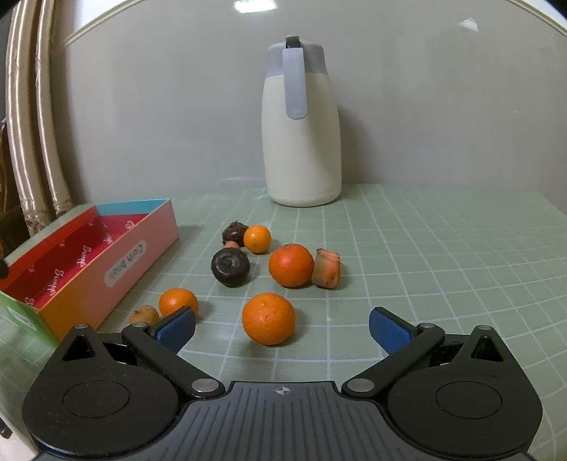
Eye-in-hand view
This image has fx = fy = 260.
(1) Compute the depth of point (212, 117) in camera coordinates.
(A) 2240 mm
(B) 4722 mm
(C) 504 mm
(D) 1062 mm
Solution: C
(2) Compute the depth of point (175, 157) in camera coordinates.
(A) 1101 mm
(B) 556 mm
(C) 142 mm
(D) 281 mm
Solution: B
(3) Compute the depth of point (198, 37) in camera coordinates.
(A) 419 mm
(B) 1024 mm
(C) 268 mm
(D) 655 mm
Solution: A
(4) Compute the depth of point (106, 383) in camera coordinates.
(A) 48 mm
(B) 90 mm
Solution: A
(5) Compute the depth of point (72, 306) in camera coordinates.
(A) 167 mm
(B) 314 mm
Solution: A
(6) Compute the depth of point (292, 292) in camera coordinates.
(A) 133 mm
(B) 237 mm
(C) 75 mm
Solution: B
